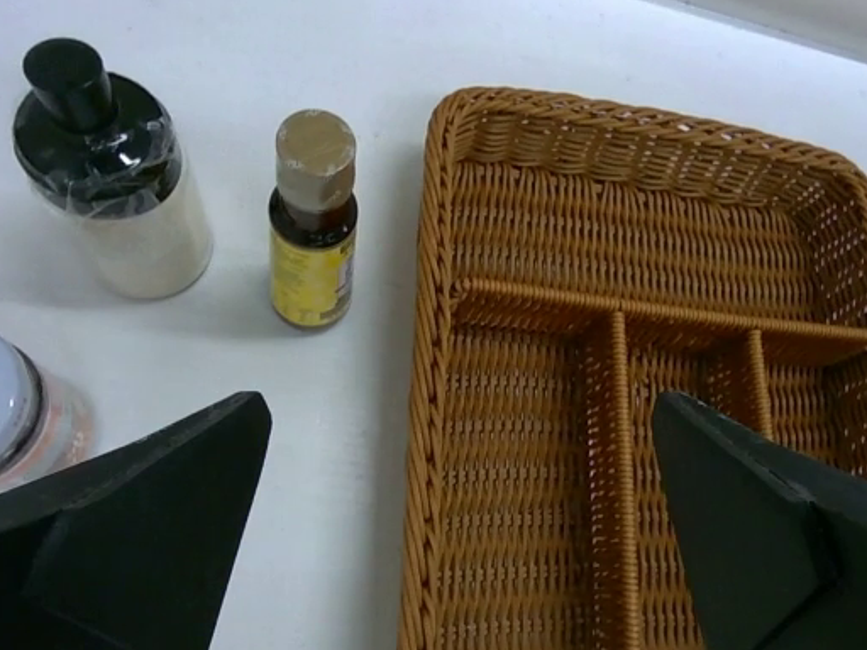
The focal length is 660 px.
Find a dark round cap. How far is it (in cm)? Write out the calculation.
Pixel: (68, 78)
Edge pixels: (39, 99), (104, 69)
Apparent size = √((104 − 39)² + (99 − 69)²) = 72 px
Real size ≈ 2.4 cm
Distance from the camera = focal length × real size ÷ apparent size = 660 × 2.4 ÷ 72 = 22.0 cm
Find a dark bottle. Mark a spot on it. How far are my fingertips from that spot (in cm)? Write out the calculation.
Where the fingertips would meet: at (457, 408), depth ≈ 14.9 cm
Dark bottle: at (97, 151), depth ≈ 24.6 cm
Forward = object depth − fingertip depth = 24.6 − 14.9 = 9.7 cm
Right of the fingertips ≈ -13.9 cm
Down from the fingertips ≈ -8.5 cm
Total distance = √(forward² + right² + down²) = √(9.7² + (-13.9)² + (-8.5)²) = 19.0 cm
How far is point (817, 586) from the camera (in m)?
0.077
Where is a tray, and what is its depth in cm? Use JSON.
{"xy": [617, 256], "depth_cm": 42.0}
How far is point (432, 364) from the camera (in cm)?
31.4
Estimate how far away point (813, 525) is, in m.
0.078
